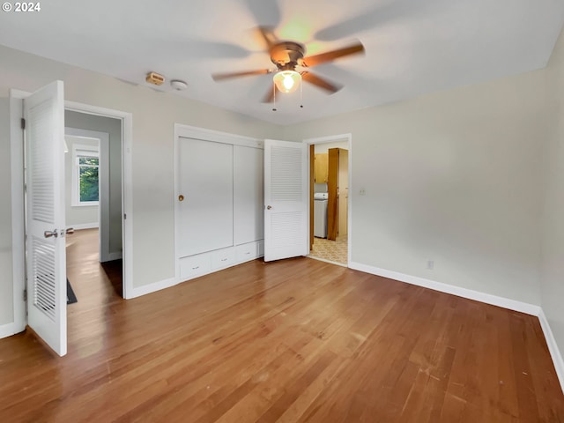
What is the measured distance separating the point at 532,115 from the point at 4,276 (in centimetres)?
489

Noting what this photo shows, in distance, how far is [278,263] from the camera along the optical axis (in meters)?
4.08

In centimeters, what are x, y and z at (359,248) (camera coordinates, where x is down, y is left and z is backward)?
(54, -114, -370)

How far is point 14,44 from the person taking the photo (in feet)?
6.50

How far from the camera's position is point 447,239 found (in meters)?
2.92

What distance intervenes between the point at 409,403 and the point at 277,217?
9.84 ft

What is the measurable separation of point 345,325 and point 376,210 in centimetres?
179

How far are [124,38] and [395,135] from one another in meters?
3.03

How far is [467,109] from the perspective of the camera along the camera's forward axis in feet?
8.95

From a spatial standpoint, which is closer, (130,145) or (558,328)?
(558,328)

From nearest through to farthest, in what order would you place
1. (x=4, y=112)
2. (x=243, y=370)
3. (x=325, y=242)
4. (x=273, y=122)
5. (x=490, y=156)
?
(x=243, y=370) < (x=4, y=112) < (x=490, y=156) < (x=273, y=122) < (x=325, y=242)

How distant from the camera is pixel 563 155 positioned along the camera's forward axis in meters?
1.71

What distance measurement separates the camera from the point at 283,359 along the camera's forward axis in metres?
1.80

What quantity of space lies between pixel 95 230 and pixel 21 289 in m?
5.77

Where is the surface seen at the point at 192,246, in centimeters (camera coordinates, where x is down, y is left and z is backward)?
(47, 121, -339)

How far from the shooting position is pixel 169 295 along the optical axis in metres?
2.86

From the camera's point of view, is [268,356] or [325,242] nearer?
[268,356]

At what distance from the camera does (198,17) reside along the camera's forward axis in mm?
1668

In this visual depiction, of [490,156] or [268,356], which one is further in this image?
[490,156]

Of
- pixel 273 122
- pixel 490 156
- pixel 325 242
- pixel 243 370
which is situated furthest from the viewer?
pixel 325 242

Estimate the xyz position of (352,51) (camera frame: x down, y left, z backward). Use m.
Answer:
(-1.12, -0.49, -1.76)

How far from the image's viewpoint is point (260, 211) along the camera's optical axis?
14.2 feet

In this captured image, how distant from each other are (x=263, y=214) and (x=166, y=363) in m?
2.78
